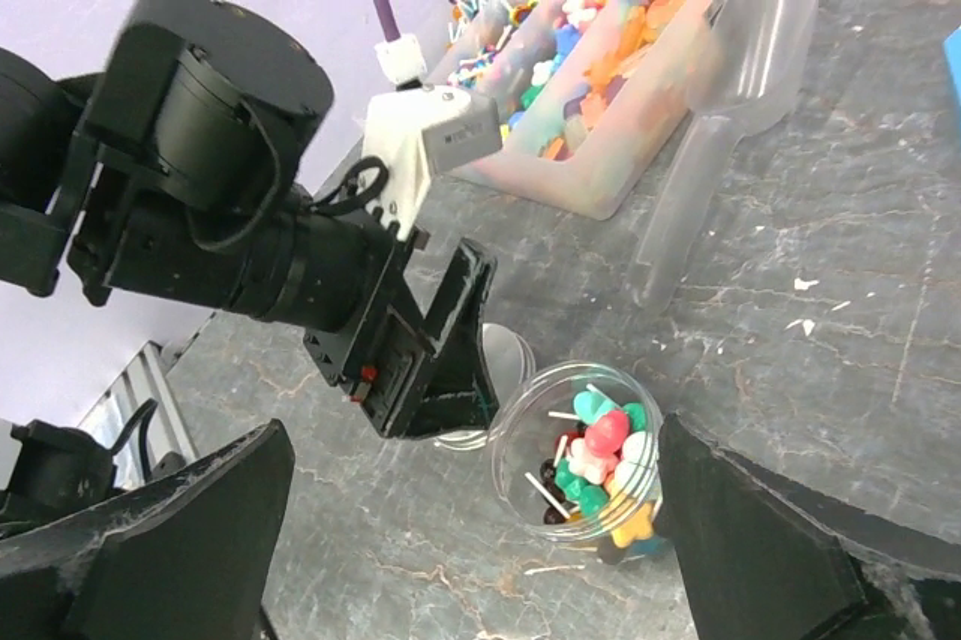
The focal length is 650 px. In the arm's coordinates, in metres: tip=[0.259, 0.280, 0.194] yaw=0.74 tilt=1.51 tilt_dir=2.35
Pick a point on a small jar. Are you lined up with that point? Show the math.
Small jar: pixel (541, 418)
Going straight down, the gripper lands at: (709, 610)
Offset right in the image ≈ -0.056 m
Offset up in the image ≈ 0.093 m
Image right, in the arm's axes = (cos(yaw), sin(yaw)) = (cos(0.74), sin(0.74)) = (0.738, 0.674)
Image up, in the arm's axes = (-sin(yaw), cos(yaw)) = (-0.674, 0.738)
Move = offset right × image right + offset up × image up = -0.056 × (0.738, 0.674) + 0.093 × (-0.674, 0.738) = (-0.104, 0.031) m
Goal = tip + move = (0.259, 0.280) + (-0.104, 0.031) = (0.155, 0.311) m
Length of the move = √((-0.104)² + 0.031²) = 0.109 m
Lined up (within 0.02 m)? 0.109 ≥ 0.02, so no
